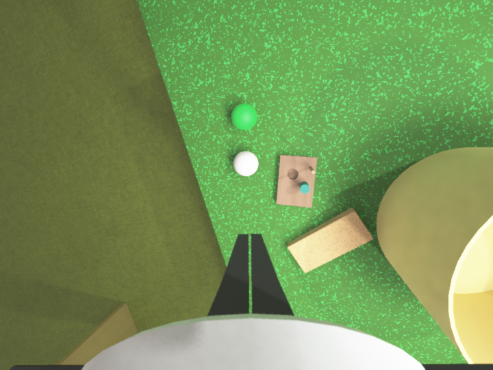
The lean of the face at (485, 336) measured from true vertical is 0°.
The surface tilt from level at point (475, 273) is 0°.
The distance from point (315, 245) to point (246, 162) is 17.3 centimeters.
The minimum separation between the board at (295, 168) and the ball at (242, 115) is 6.2 centimeters.
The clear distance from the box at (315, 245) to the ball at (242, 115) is 19.3 centimeters.
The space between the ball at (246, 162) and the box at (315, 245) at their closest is 13.2 centimeters.
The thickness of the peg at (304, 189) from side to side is 1.4 centimeters.
